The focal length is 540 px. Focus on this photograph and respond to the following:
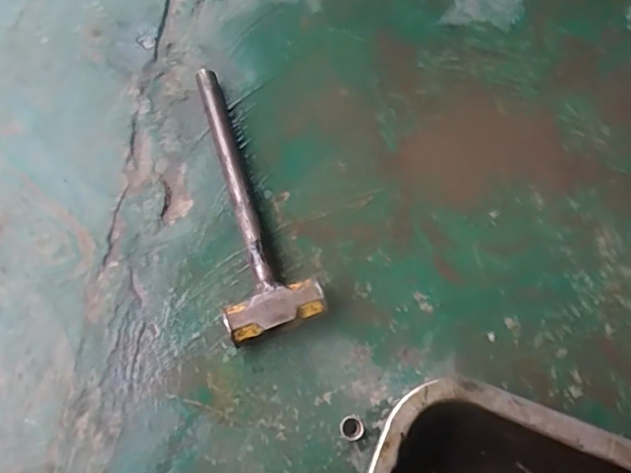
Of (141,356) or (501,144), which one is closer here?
(141,356)

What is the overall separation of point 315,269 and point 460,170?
0.731ft

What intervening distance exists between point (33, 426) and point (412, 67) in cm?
63.0

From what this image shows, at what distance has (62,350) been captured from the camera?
24.27 inches

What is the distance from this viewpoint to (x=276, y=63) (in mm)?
743

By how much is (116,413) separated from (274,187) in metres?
0.32

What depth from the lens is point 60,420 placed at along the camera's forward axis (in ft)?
1.93

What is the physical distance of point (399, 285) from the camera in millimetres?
635

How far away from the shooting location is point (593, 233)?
646mm

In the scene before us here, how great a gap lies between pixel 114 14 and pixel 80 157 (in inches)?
8.72

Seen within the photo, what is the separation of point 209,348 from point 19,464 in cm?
23.2

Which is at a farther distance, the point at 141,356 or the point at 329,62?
the point at 329,62

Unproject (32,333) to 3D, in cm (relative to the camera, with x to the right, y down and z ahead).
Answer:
(-32.6, 11.1, 62.3)

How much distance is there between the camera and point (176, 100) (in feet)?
2.35

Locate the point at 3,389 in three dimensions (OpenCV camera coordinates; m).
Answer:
(-0.348, 0.171, 0.601)

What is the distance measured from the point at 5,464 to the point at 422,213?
54.6cm

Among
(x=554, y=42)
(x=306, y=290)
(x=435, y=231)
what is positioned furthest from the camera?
(x=554, y=42)

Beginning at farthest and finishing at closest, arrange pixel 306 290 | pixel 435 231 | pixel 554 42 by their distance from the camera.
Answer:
pixel 554 42
pixel 435 231
pixel 306 290

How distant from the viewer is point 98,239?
0.65 metres

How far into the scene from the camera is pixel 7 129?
676 millimetres

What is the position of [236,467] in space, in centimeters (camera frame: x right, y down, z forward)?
(-8.5, 24.8, 58.0)

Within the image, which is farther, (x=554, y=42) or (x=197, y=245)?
(x=554, y=42)

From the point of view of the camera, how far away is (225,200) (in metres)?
0.68
